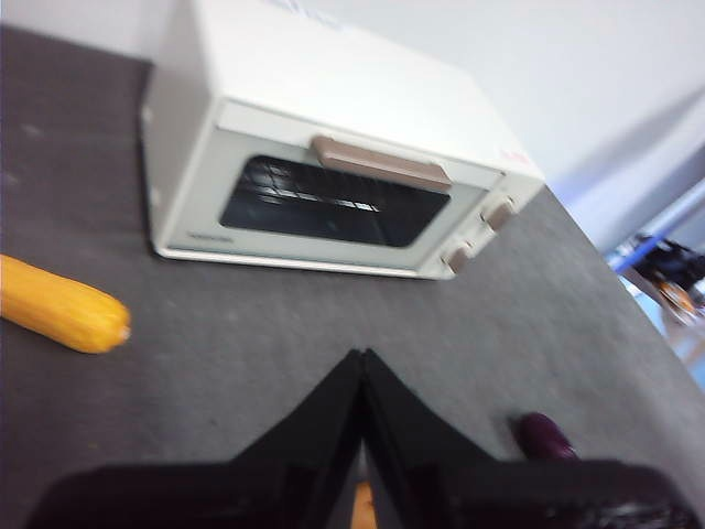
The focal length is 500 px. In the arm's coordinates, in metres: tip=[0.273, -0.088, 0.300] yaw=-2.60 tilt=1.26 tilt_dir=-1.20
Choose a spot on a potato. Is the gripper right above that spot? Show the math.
Potato: at (362, 508)
Where the gripper would land: below the picture
Error right in the picture: about 0.134 m
Error up in the picture: about 0.095 m
Picture right, in the arm's axes = (cos(yaw), sin(yaw)) = (cos(-2.60), sin(-2.60)) = (-0.857, -0.516)
Picture up, in the arm's axes = (-sin(yaw), cos(yaw)) = (0.516, -0.857)
Move = error right * picture right + error up * picture up = 0.134 * (-0.857, -0.516) + 0.095 * (0.516, -0.857) = (-0.066, -0.151) m
New position = tip + move = (0.273, -0.088) + (-0.066, -0.151) = (0.207, -0.239) m
Distance to move = sqrt((-0.066)^2 + (-0.151)^2) = 0.165 m
Lined up (within 0.02 m)? 0.165 >= 0.02, so no
